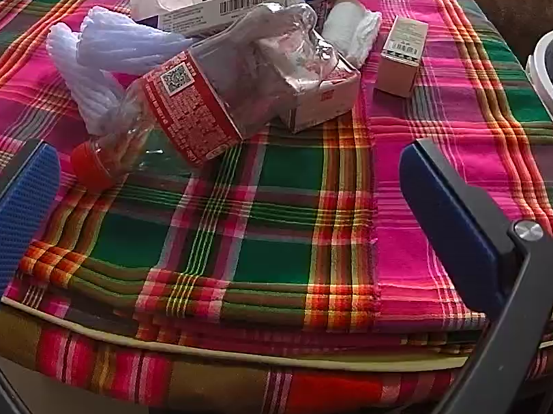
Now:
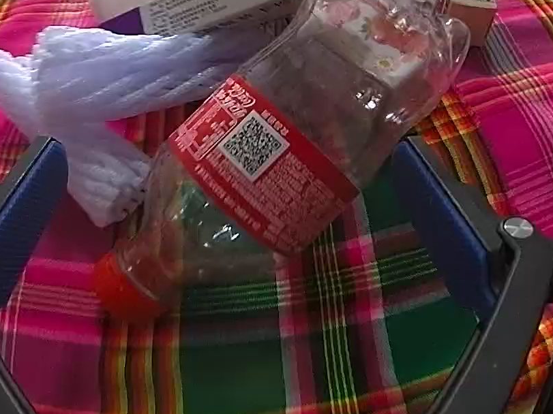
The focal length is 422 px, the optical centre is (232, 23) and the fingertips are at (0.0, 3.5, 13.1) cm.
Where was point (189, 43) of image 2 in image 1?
[178, 39]
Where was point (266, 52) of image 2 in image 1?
[206, 40]
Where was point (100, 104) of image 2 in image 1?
[112, 58]
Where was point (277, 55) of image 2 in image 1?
[212, 44]
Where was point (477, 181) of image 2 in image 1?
[353, 179]
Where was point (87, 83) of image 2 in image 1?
[109, 43]
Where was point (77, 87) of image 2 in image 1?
[102, 44]
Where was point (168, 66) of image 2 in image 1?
[160, 49]
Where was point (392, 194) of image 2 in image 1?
[283, 167]
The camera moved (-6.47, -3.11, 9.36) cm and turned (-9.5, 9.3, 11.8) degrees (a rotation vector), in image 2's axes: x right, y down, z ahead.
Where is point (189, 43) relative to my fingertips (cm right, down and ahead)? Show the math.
Same point in image 1: (178, 39)
Lens distortion: small
With the camera's turn undone = (178, 39) rotated by (9.5, -9.3, -11.8) degrees = (103, -13)
Parallax in x = 103 - 189 = -86 px
Pixels from centre = 103 - 232 = -129 px
Depth = (focal length * move right - pixels from centre * move ahead) / parallax = (422 * (-6.47) - (-129) * 9.36) / (-86) = (-2730.34 - (-1207.44)) / (-86) = -1522.9 / (-86) = 17.7 cm
Right of the camera = (x - centre x) * depth / focal length = (189 - 232) * 17.7 / 422 = -1.8 cm
Down from the camera = (y - centre y) * depth / focal length = (43 - 23) * 17.7 / 422 = 0.8 cm
Offset = (right, down, depth) - fingertips = (-1.8, 0.8, 17.7) - (0.0, 3.5, 13.1) = (-1.8, -2.7, 4.6) cm
Would the fingertips close on that exact spot? no
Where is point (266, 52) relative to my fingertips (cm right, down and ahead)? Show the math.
Same point in image 1: (206, 40)
Lens distortion: small
With the camera's turn undone = (206, 40) rotated by (9.5, -9.3, -11.8) degrees = (133, -18)
Parallax in x = 133 - 266 = -133 px
Pixels from centre = 133 - 232 = -99 px
Depth = (focal length * move right - pixels from centre * move ahead) / parallax = (422 * (-6.47) - (-99) * 9.36) / (-133) = (-2730.34 - (-926.64)) / (-133) = -1803.7 / (-133) = 13.6 cm
Right of the camera = (x - centre x) * depth / focal length = (266 - 232) * 13.6 / 422 = 1.1 cm
Down from the camera = (y - centre y) * depth / focal length = (52 - 23) * 13.6 / 422 = 0.9 cm
Offset = (right, down, depth) - fingertips = (1.1, 0.9, 13.6) - (0.0, 3.5, 13.1) = (1.1, -2.6, 0.5) cm
Would the fingertips close on that exact spot? no
